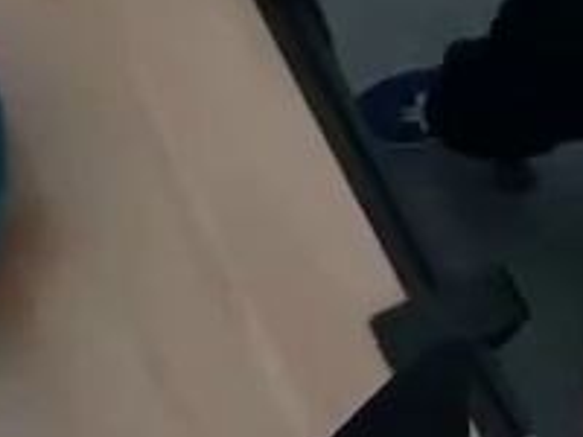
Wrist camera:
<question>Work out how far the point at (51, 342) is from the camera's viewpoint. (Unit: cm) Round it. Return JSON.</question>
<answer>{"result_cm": 38}</answer>
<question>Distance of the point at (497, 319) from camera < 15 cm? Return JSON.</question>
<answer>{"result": false}</answer>
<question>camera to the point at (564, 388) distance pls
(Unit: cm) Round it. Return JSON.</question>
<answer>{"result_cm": 37}</answer>
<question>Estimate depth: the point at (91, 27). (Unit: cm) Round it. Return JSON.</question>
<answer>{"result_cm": 43}</answer>
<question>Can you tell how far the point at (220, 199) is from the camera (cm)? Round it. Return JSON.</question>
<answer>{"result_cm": 40}</answer>
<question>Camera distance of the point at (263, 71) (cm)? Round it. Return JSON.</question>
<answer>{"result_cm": 43}</answer>
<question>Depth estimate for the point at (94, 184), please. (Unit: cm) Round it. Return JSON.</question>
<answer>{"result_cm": 40}</answer>
